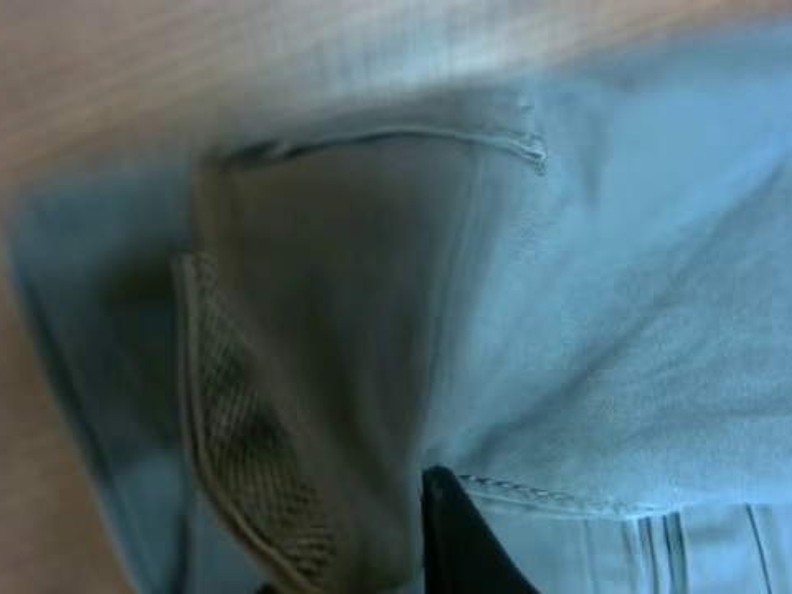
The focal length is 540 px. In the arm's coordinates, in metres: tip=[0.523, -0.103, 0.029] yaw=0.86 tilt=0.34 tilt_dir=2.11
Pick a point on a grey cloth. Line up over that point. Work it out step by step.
Grey cloth: pixel (576, 279)
Spot straight below the gripper: (385, 418)
Offset right in the picture ≈ 0.048 m
Offset up in the picture ≈ 0.033 m
Picture right, in the arm's axes = (cos(yaw), sin(yaw)) = (cos(0.86), sin(0.86)) = (0.652, 0.758)
Picture up, in the arm's axes = (-sin(yaw), cos(yaw)) = (-0.758, 0.652)
Move = offset right × picture right + offset up × picture up = 0.048 × (0.652, 0.758) + 0.033 × (-0.758, 0.652) = (0.006, 0.058) m
Target = tip + move = (0.523, -0.103) + (0.006, 0.058) = (0.529, -0.045) m
Distance to move = √(0.006² + 0.058²) = 0.058 m
Already lined up (within 0.02 m)? 0.058 ≥ 0.02, so no
